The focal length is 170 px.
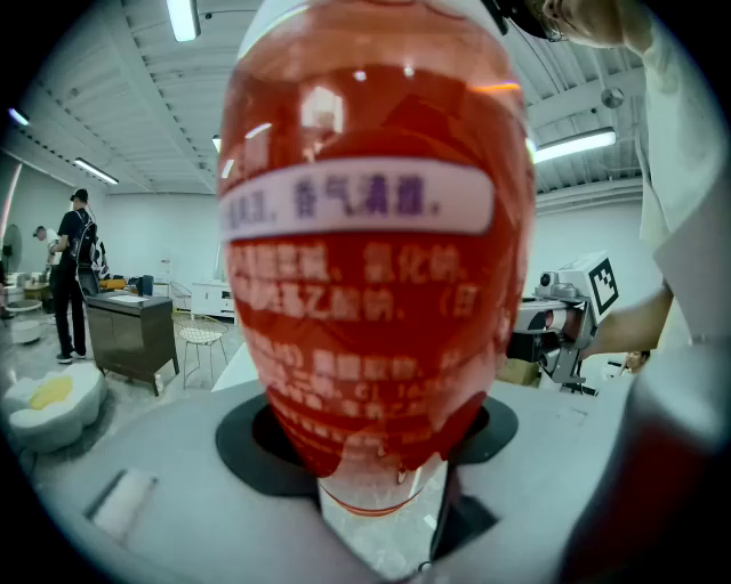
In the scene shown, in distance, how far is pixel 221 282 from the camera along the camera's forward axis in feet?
8.848

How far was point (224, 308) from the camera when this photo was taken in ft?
8.786

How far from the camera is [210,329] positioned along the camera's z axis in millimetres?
2311

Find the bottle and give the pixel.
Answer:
(376,285)

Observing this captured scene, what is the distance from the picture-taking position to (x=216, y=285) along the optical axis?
101.86 inches
